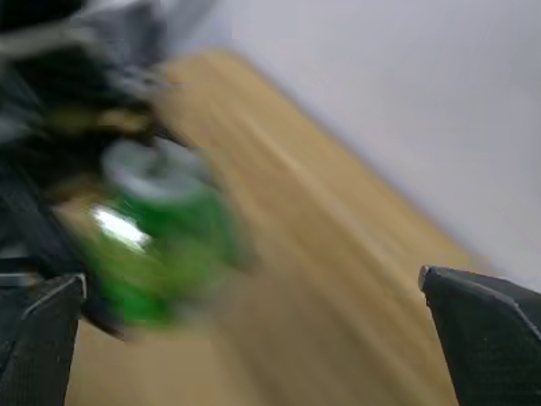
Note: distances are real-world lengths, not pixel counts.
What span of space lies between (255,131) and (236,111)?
49 mm

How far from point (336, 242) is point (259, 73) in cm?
29.9

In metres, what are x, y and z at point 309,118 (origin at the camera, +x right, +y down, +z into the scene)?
(0.042, -0.094, 0.600)

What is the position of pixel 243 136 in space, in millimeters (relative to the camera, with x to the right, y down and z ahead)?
(-31, -72, 581)

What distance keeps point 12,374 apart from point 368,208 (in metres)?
0.45

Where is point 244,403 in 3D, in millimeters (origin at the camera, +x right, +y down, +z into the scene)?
(-18, 141, 359)

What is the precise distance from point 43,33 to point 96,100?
0.03m

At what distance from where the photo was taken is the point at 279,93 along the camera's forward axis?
639 millimetres

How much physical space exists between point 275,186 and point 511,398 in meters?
0.45

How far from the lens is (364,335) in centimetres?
39.5

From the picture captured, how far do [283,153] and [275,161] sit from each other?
0.049 ft

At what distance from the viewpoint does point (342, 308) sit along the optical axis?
0.41m

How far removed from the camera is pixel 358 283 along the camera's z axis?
430 millimetres

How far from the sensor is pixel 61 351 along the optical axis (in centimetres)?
8.6

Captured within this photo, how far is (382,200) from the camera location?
1.631 feet

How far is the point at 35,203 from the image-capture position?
0.569 feet

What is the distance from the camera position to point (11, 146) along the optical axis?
7.14 inches

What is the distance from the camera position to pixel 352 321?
404mm
